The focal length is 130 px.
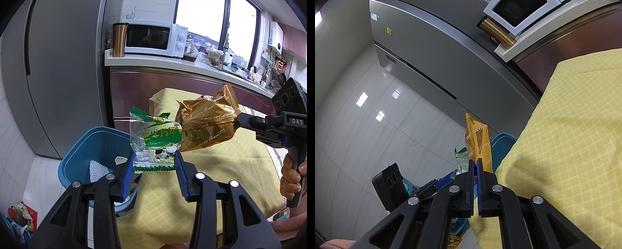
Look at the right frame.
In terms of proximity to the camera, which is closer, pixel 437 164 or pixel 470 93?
pixel 470 93

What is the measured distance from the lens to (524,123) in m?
0.790

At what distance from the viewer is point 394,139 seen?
1176 mm

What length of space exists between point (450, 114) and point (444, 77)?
22.07 inches

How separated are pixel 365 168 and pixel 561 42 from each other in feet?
5.776

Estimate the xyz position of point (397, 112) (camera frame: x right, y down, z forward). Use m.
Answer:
(-0.740, -0.137, 1.224)

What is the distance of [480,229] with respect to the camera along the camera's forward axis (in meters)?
0.173

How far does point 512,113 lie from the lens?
78.0 cm

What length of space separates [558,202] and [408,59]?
1.060m

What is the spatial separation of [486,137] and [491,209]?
3.28 inches

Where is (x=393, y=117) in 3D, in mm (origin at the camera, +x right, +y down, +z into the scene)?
(-779, -86, 1200)

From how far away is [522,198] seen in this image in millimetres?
70

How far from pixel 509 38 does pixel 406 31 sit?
1.886 feet

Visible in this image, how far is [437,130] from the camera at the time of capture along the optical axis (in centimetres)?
136.4

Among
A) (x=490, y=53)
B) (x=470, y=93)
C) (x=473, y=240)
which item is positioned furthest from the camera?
(x=473, y=240)

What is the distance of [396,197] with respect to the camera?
0.170 meters

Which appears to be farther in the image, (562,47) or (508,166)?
(562,47)

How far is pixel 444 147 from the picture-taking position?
1.371 metres

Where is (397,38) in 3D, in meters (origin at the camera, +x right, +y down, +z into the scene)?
(-0.477, -0.579, 0.636)

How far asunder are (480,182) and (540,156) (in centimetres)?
13.9

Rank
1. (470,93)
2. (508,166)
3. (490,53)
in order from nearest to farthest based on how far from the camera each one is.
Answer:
(508,166) → (490,53) → (470,93)

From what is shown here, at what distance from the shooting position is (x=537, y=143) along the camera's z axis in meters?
0.202

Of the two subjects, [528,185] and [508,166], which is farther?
[508,166]
